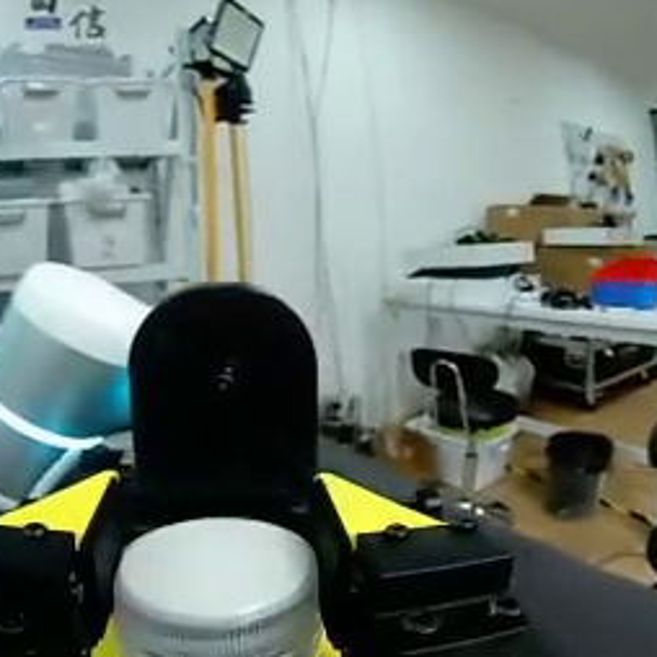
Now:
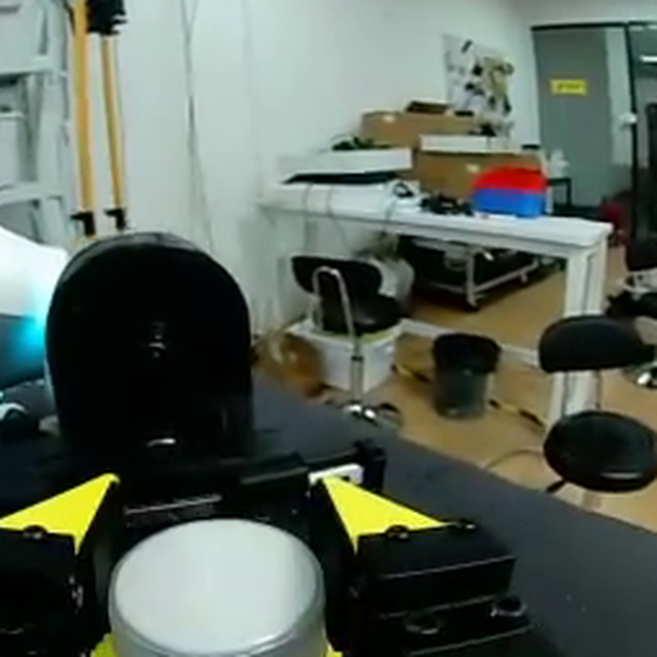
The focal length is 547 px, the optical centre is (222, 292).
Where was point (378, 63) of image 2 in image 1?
[503, 155]
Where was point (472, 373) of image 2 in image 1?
[584, 472]
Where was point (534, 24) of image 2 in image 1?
[652, 108]
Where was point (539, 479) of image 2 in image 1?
[643, 579]
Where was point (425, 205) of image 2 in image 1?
[545, 299]
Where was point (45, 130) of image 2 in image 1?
[174, 214]
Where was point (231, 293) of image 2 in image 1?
[299, 335]
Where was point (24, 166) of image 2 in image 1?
[153, 248]
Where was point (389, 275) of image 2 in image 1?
[508, 372]
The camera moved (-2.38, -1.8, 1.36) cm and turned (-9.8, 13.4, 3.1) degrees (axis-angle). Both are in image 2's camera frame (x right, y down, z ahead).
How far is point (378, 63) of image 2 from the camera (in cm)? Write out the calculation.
Same point in image 1: (503, 155)
Lens distortion: too large to triangulate
Estimated depth ~ 322.2 cm
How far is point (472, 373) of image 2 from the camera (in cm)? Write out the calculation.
Same point in image 1: (584, 472)
Lens distortion: too large to triangulate
Estimated depth ~ 185.1 cm
